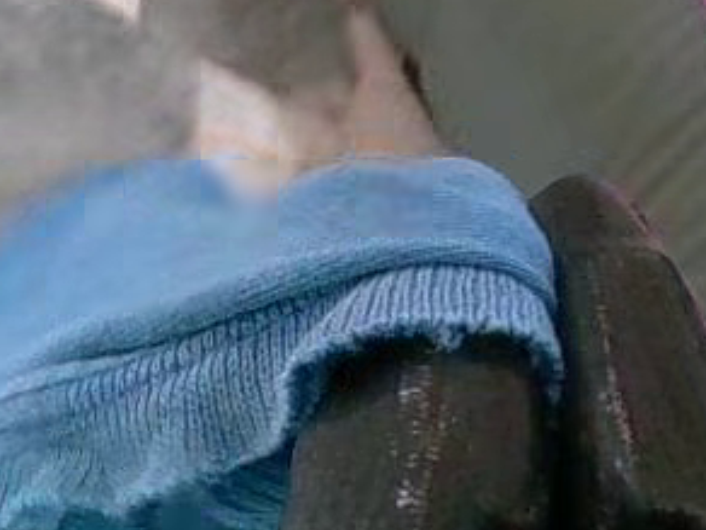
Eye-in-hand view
### Farther one, the point at (361, 359) or the point at (704, 199)?
The point at (704, 199)

### Farther one, the point at (305, 93) or the point at (598, 410)?
The point at (305, 93)

### I'm wondering how far the point at (6, 480) is from the point at (704, 199).
63.2 cm

### Between the point at (305, 93) and the point at (598, 410), what's the distance?
97.7 cm

